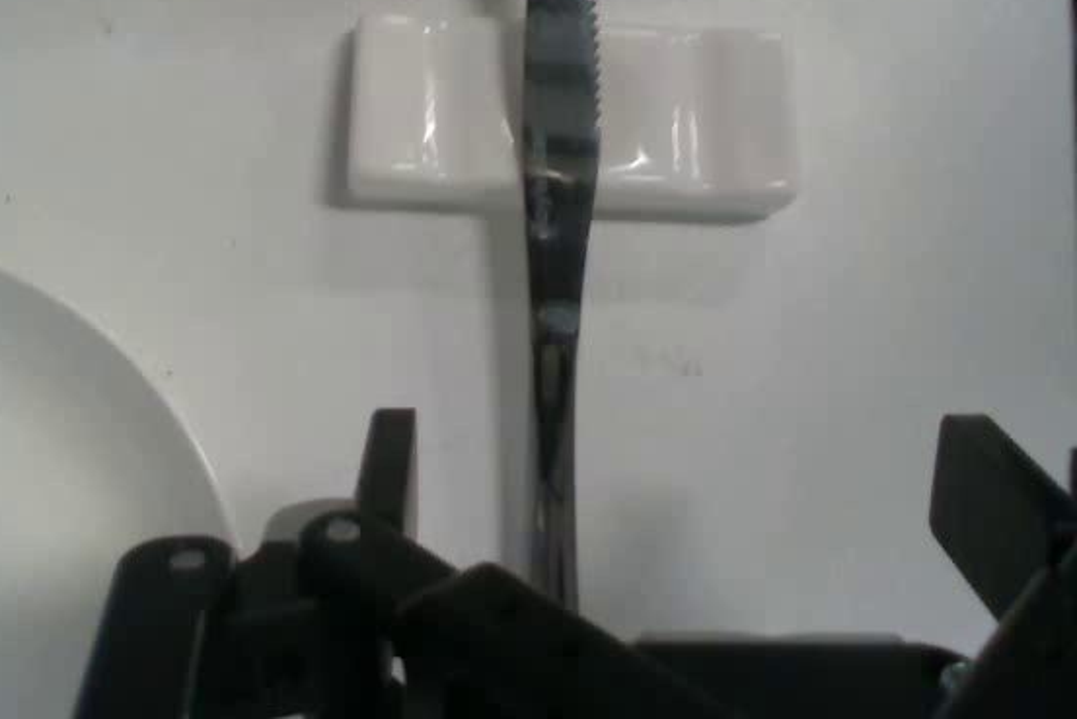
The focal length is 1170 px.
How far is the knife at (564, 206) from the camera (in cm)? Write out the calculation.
Physical size: about 1.5 cm
Edges: (524, 206), (593, 206)
Apparent size = 593 - 524 = 69 px
Depth = focal length * physical size / apparent size = 1170 * 1.5 / 69 = 25.4 cm
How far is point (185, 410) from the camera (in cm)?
26.3
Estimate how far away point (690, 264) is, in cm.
27.8
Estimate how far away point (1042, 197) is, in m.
0.287
